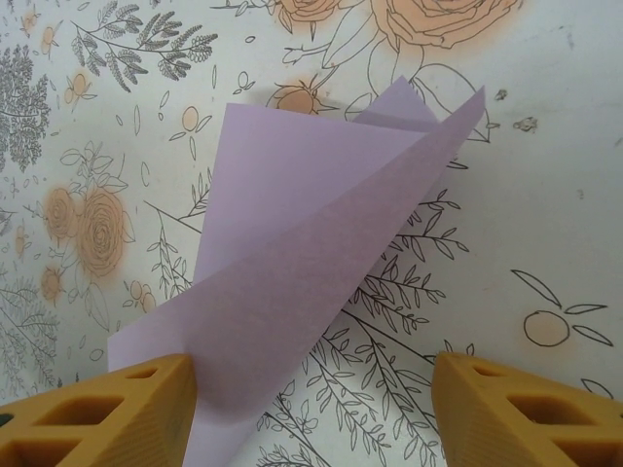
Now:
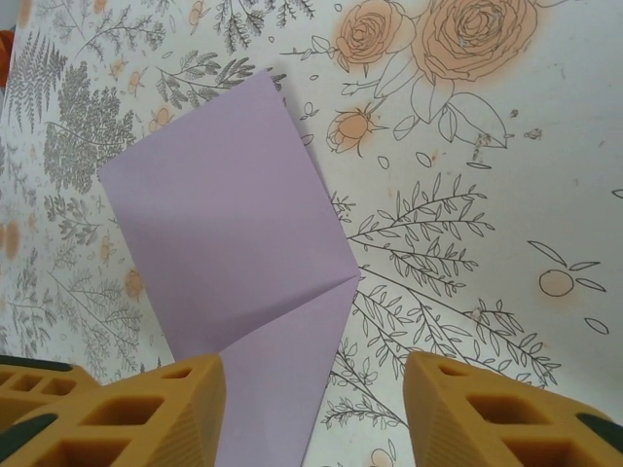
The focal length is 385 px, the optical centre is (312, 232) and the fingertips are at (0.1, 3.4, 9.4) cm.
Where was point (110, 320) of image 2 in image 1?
[26, 325]
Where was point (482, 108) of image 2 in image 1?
[459, 86]
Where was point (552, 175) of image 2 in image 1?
[548, 183]
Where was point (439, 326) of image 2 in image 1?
[394, 370]
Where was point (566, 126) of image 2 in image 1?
[570, 116]
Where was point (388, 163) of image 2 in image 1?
[337, 156]
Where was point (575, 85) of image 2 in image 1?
[586, 57]
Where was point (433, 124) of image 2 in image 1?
[395, 105]
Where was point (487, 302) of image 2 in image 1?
[454, 345]
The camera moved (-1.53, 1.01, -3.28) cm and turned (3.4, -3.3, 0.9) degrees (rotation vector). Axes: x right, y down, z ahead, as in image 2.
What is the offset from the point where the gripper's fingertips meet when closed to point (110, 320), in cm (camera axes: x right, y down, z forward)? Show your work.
In image 1: (26, 325)
Lens distortion: small
Without the rotation = (26, 325) rotated by (-3.4, 3.3, -0.9) degrees = (56, 350)
Disparity in x = 56 - 110 = -54 px
Pixels from centre = 56 - 312 = -256 px
Depth = (focal length * move right - pixels from centre * move ahead) / disparity = (385 * (-1.53) - (-256) * (-3.28)) / (-54) = (-589.05 - 839.68) / (-54) = -1428.73 / (-54) = 26.5 cm
Right of the camera = (x - centre x) * depth / focal length = (110 - 312) * 26.5 / 385 = -13.9 cm
Down from the camera = (y - centre y) * depth / focal length = (320 - 232) * 26.5 / 385 = 6.1 cm
Offset = (right, down, depth) - fingertips = (-13.9, 6.1, 26.5) - (0.1, 3.4, 9.4) = (-14.0, 2.7, 17.1) cm
Between the fingers? no
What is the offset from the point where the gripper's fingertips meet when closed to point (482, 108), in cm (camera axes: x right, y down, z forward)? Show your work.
In image 1: (459, 86)
Lens distortion: small
Without the rotation = (459, 86) rotated by (-3.4, 3.3, -0.9) degrees = (479, 106)
Disparity in x = 479 - 482 = -3 px, too small to triangulate
Estimated depth ≈ 12.6 cm
Right of the camera = (x - centre x) * depth / focal length = (482 - 312) * 12.6 / 385 = 5.6 cm
Down from the camera = (y - centre y) * depth / focal length = (108 - 232) * 12.6 / 385 = -4.1 cm
Offset = (right, down, depth) - fingertips = (5.6, -4.1, 12.6) - (0.1, 3.4, 9.4) = (5.5, -7.5, 3.2) cm
Between the fingers? no
